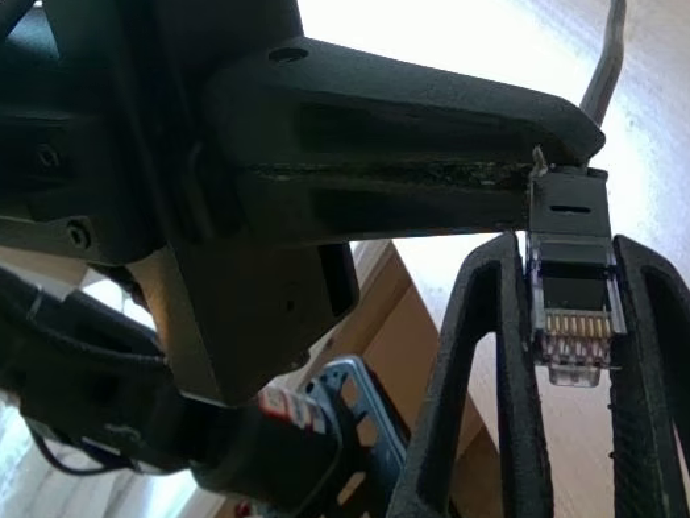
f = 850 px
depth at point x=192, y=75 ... 7 inches.
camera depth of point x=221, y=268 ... 7 inches.
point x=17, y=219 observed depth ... 7 inches.
